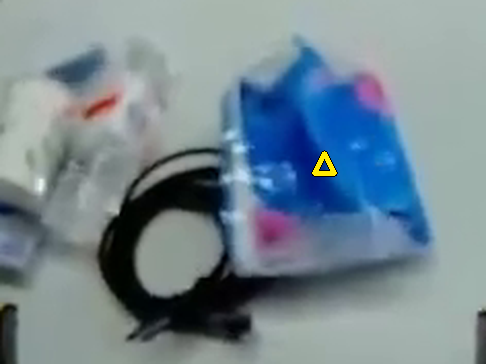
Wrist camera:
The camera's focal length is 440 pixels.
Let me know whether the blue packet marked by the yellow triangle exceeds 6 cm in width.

yes

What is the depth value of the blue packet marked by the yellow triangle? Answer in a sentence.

The blue packet marked by the yellow triangle appears at a camera distance of 20.3 cm.

